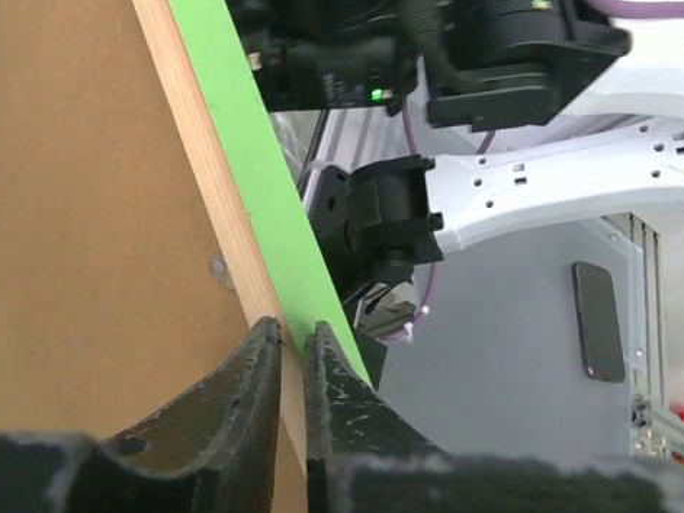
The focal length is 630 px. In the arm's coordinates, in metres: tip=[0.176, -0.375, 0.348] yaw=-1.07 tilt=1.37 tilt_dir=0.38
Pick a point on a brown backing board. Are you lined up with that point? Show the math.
Brown backing board: pixel (39, 167)
Going straight down, the gripper lands at: (39, 473)
Gap right in the image ≈ -0.056 m
Gap up in the image ≈ 0.084 m
Image right, in the arm's axes = (cos(yaw), sin(yaw)) = (cos(-1.07), sin(-1.07)) = (0.480, -0.877)
Image up, in the arm's axes = (-sin(yaw), cos(yaw)) = (0.877, 0.480)
Move = gap right × image right + gap up × image up = -0.056 × (0.480, -0.877) + 0.084 × (0.877, 0.480) = (0.047, 0.089) m
Target = tip + move = (0.176, -0.375) + (0.047, 0.089) = (0.223, -0.286) m
Distance to move = √(0.047² + 0.089²) = 0.101 m
Lined up (within 0.02 m)? 0.101 ≥ 0.02, so no
